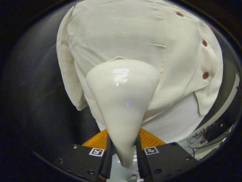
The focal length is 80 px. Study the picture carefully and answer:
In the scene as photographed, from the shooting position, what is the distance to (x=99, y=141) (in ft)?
0.287

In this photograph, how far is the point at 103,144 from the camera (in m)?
0.080

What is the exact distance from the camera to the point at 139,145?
0.075 meters

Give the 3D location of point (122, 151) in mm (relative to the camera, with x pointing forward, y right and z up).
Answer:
(87, 0, -101)

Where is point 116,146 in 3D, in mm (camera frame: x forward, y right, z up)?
(90, -8, -90)

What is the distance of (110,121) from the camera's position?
0.335ft

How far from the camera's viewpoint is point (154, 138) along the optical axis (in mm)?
85

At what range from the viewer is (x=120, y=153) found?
0.087m

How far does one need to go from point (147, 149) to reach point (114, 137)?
52 millimetres

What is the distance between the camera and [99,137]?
0.316ft

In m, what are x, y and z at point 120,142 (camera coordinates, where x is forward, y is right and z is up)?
(0.089, -0.002, -0.081)

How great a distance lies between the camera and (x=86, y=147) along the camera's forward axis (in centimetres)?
6.1

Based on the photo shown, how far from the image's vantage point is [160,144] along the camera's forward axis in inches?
2.72
